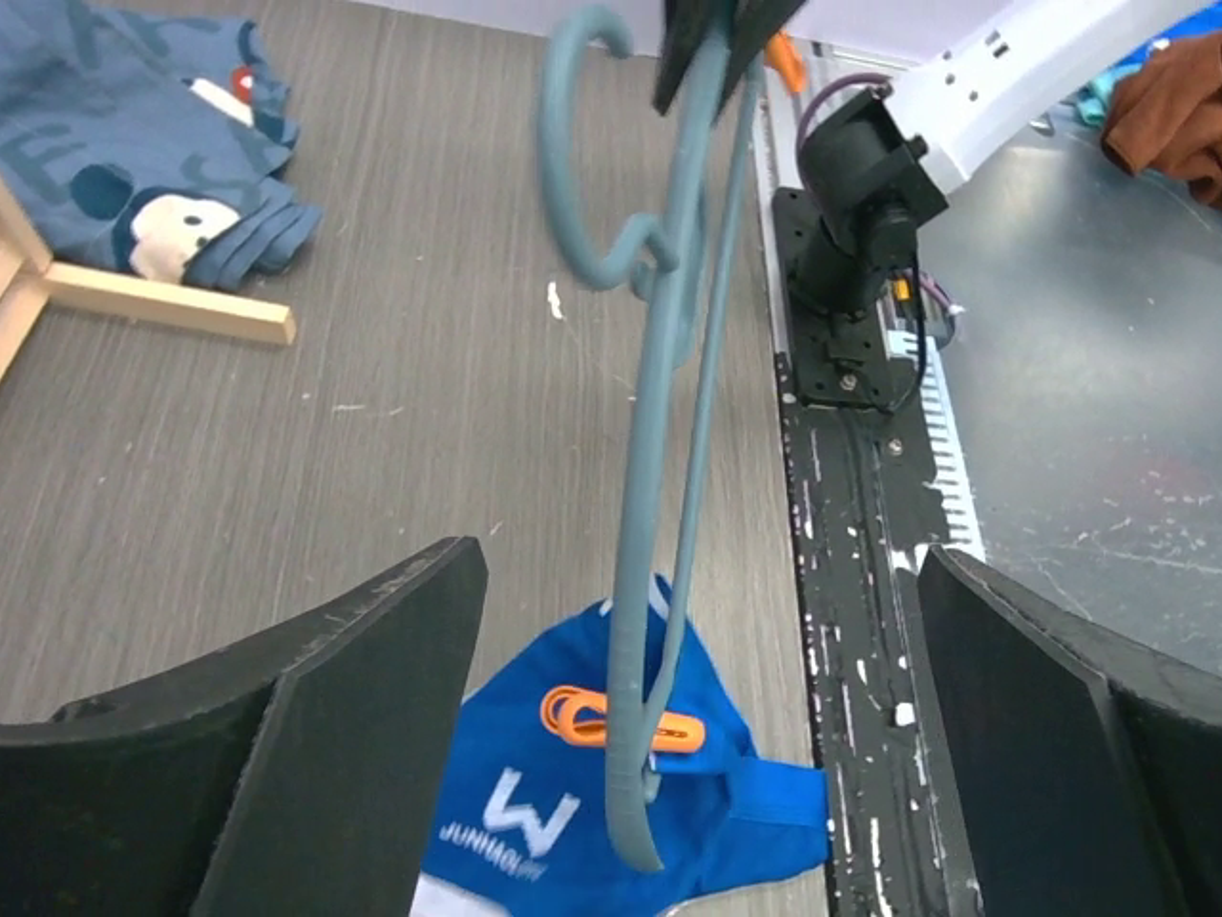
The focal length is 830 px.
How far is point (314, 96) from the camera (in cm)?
59.2
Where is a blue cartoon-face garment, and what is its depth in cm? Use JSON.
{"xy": [167, 220], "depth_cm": 47.0}
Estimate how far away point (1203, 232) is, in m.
0.773
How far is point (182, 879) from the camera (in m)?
0.066
